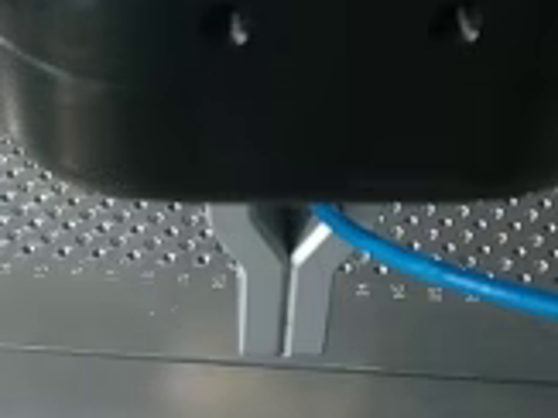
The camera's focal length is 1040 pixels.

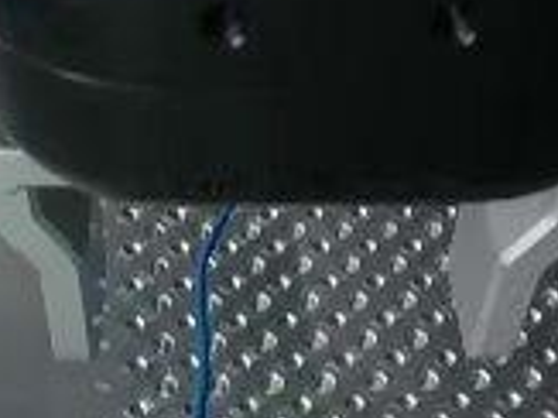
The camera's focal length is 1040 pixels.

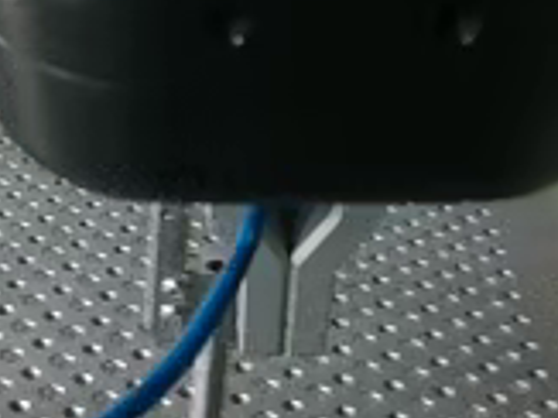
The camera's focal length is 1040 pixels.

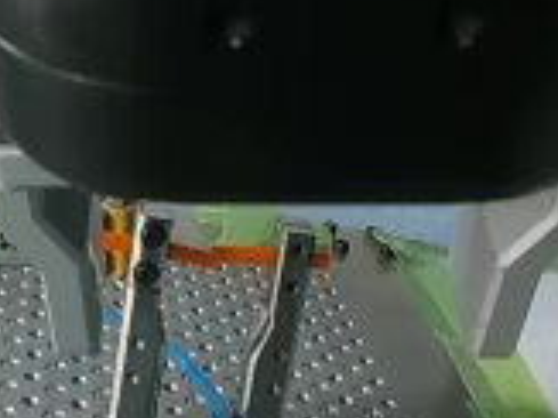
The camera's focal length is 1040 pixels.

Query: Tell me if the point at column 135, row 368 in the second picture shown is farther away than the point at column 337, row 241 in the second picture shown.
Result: no
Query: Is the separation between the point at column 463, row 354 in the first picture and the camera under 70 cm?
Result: yes
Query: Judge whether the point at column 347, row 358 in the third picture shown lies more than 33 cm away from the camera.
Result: yes
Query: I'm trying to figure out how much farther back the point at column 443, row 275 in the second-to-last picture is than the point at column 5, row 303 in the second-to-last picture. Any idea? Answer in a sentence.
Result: Taking the point at column 5, row 303 in the second-to-last picture as the reference, the point at column 443, row 275 in the second-to-last picture is farther away by 6.6 cm.
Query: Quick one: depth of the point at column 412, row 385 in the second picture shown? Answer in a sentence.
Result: Along the camera's viewing axis, the point at column 412, row 385 in the second picture shown is 39.5 cm out.
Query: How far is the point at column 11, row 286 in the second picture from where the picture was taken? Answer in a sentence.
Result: The distance between the lens and the point at column 11, row 286 in the second picture is 40.7 cm.
